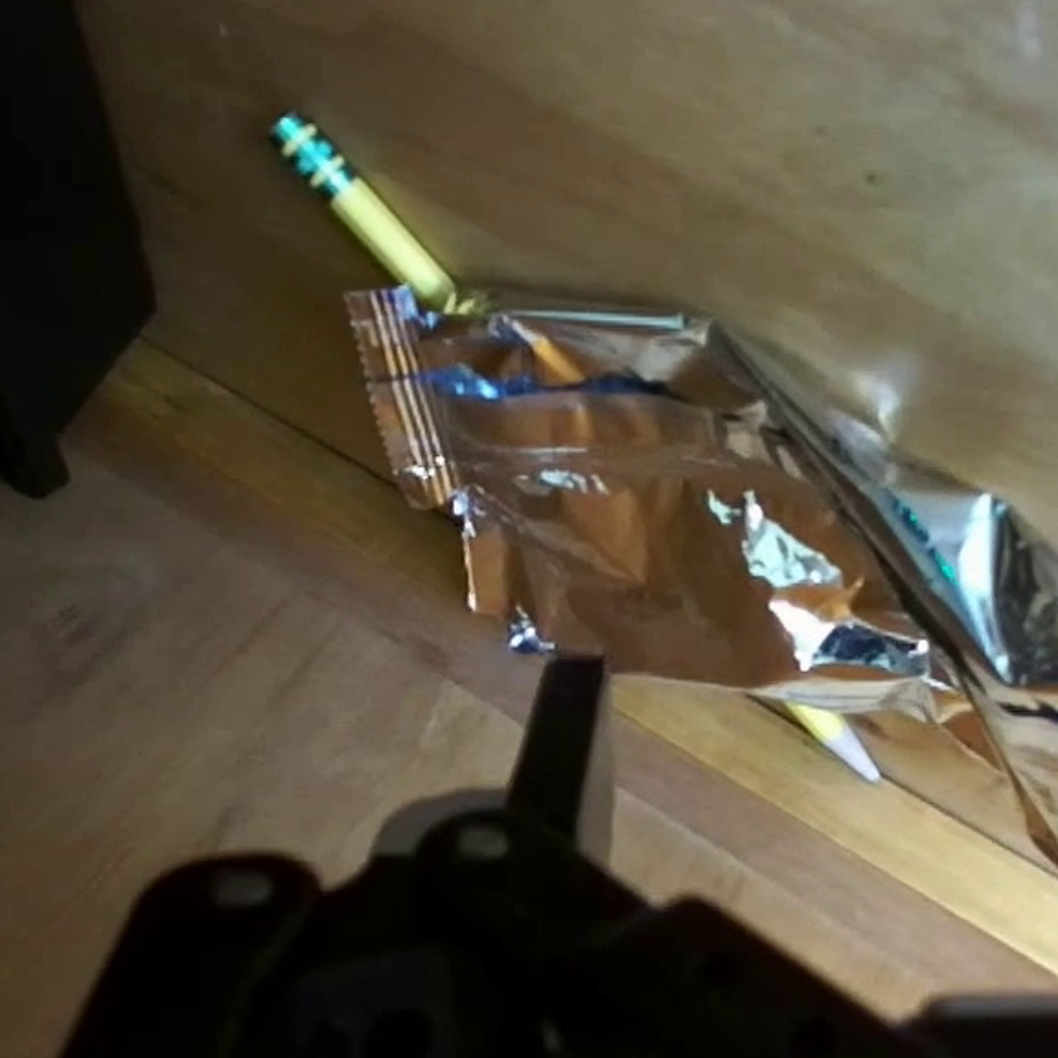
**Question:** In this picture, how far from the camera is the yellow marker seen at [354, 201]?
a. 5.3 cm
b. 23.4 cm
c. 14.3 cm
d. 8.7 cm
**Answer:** b

